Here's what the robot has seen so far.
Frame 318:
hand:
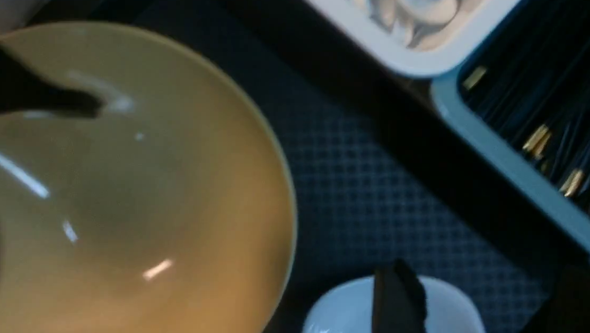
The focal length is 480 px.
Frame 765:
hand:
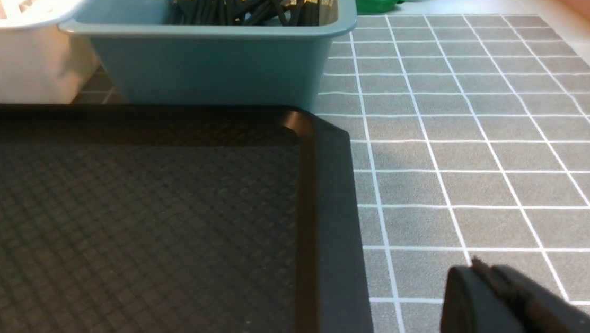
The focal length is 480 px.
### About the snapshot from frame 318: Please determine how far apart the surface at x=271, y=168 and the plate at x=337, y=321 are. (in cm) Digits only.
12.7

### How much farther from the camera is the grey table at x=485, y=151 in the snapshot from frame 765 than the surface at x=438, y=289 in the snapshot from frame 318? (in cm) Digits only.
6.2

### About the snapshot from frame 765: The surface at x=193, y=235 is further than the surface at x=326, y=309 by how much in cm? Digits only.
7.5

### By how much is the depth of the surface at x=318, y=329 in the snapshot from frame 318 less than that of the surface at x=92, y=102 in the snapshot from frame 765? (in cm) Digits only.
11.8

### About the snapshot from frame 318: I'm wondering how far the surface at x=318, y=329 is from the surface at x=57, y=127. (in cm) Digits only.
22.0

